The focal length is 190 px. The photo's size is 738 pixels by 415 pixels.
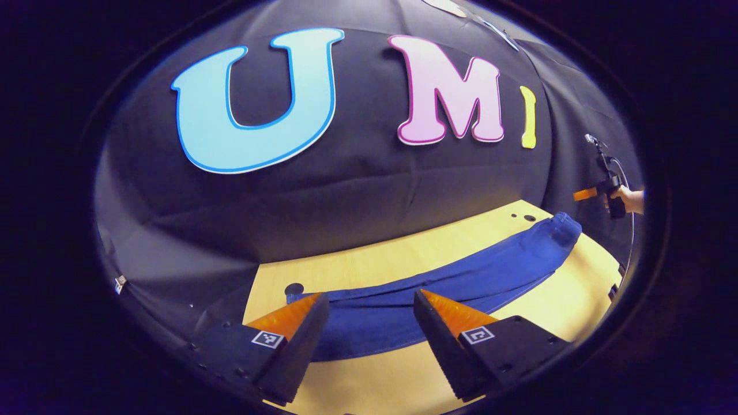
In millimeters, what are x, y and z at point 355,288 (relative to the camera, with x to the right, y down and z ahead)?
(-30, 198, 381)

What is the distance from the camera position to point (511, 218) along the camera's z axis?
0.546 m

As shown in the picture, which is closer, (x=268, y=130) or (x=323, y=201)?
(x=268, y=130)

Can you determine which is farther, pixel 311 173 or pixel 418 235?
pixel 418 235

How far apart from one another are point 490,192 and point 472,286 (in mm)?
373

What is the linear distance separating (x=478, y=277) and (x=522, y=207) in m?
0.517

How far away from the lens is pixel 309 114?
24.3 centimetres

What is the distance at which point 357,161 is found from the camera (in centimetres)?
33.2

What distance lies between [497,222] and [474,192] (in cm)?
18.0

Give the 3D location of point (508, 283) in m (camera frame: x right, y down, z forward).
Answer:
(0.323, 0.191, 0.302)

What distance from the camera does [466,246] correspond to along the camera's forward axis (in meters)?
0.465

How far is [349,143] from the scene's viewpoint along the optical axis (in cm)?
30.4

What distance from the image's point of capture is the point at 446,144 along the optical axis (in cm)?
36.0

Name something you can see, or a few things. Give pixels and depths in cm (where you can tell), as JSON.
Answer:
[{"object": "jeans", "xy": [461, 276], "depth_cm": 36.4}, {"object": "bench", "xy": [553, 305]}]

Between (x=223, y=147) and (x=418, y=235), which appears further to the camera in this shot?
(x=418, y=235)

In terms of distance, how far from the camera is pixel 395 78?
0.817 feet

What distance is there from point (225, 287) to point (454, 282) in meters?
0.632

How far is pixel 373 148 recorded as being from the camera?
0.324m
